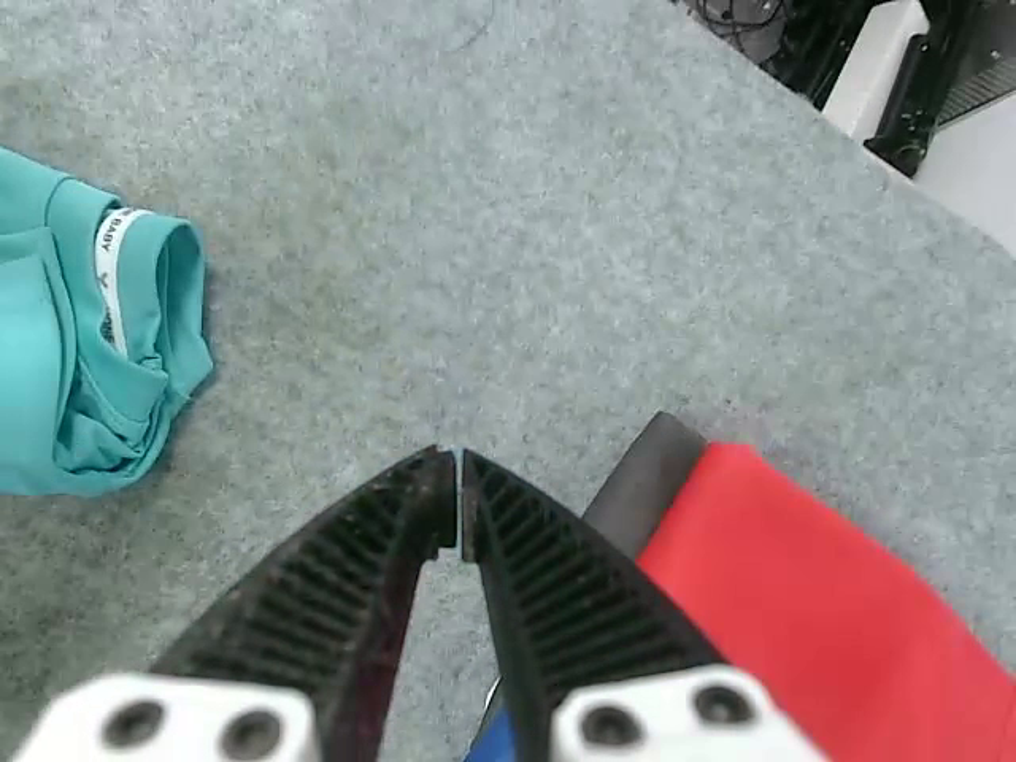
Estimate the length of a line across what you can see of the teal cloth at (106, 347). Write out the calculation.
Physical size ≈ 10.8 cm
Endpoints: (106, 192), (106, 491)
Apparent size = 491 - 192 = 299 px
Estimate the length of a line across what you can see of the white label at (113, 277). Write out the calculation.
Physical size ≈ 4.2 cm
Endpoints: (106, 323), (124, 208)
Apparent size = √((124 - 106)² + (323 - 208)²) = 116 px
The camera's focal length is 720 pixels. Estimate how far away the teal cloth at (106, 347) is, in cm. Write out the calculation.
Distance from the camera = focal length × physical size / apparent size = 720 × 10.8 / 299 = 26.0 cm
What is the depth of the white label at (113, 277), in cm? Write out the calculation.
Distance from the camera = focal length × physical size / apparent size = 720 × 4.2 / 116 = 26.1 cm
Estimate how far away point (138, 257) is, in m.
0.259
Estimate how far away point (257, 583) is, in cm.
9.6
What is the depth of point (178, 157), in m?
0.297
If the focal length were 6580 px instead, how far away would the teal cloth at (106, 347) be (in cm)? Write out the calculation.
Distance from the camera = focal length × physical size / apparent size = 6580 × 10.8 / 299 = 237.7 cm
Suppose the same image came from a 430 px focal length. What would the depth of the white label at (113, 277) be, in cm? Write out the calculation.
Distance from the camera = focal length × physical size / apparent size = 430 × 4.2 / 116 = 15.6 cm
